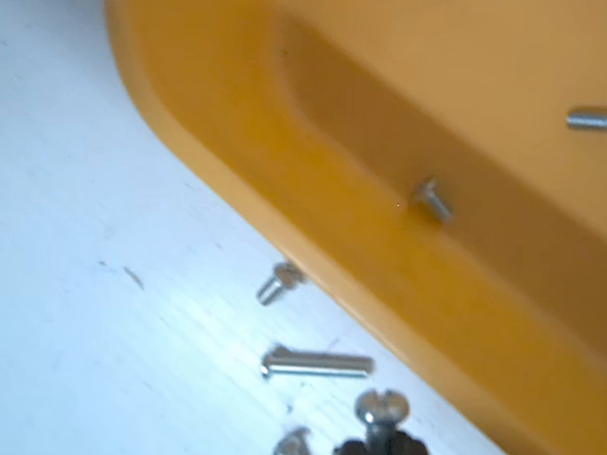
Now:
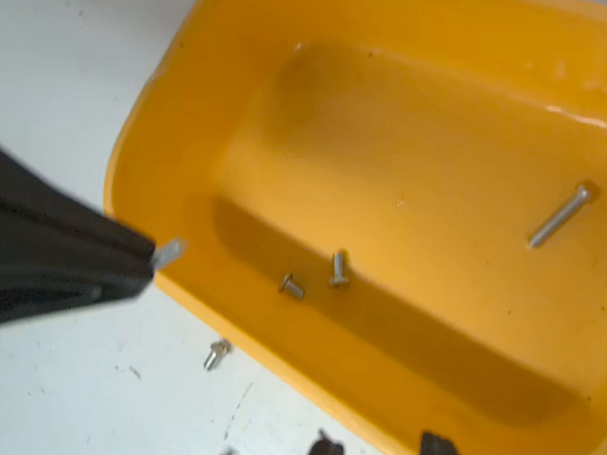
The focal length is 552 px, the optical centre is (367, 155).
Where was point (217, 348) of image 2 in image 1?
[282, 274]
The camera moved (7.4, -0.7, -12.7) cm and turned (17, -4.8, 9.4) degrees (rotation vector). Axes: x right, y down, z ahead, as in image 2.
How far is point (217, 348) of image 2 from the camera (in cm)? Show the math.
In image 1: (282, 274)
Lens distortion: small, but non-square pixels can throw off triangulation
Estimated depth ≈ 27.8 cm
